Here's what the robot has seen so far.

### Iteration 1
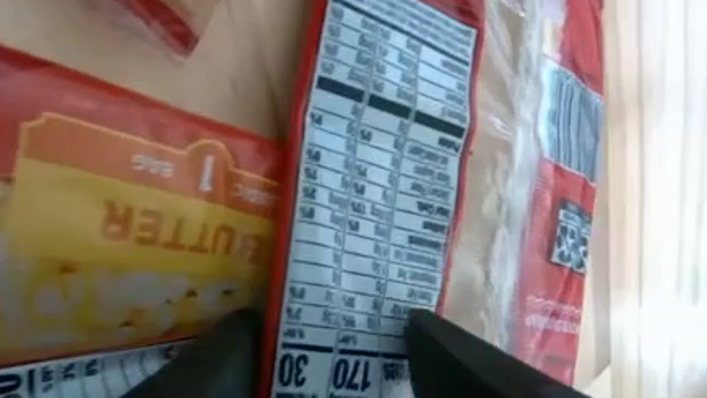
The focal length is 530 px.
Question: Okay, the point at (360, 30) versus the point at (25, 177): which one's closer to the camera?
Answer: The point at (25, 177)


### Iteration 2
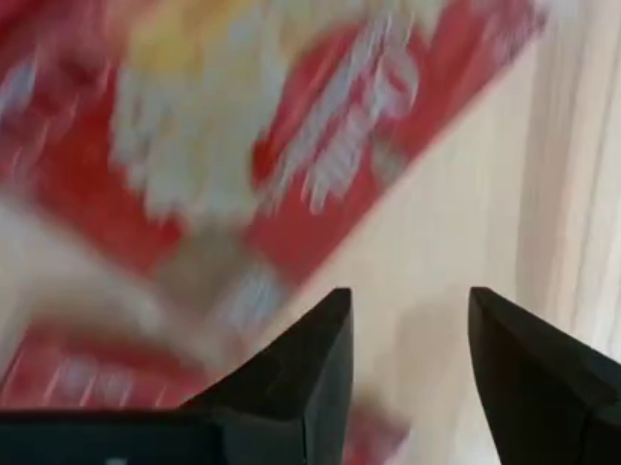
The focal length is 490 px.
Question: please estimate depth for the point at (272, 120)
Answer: Approx. 14.5 centimeters

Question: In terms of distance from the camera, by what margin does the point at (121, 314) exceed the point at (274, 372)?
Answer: Approx. 8.7 centimeters

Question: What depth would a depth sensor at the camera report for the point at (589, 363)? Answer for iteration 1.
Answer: Approx. 22.0 centimeters

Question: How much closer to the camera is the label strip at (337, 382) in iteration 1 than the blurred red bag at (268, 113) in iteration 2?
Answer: 4.9 centimeters

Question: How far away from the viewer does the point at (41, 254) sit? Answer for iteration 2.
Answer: Approx. 14.4 centimeters

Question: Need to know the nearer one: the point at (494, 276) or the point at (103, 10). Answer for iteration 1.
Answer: The point at (103, 10)

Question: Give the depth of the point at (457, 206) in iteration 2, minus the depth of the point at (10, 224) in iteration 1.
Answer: 13.1 centimeters

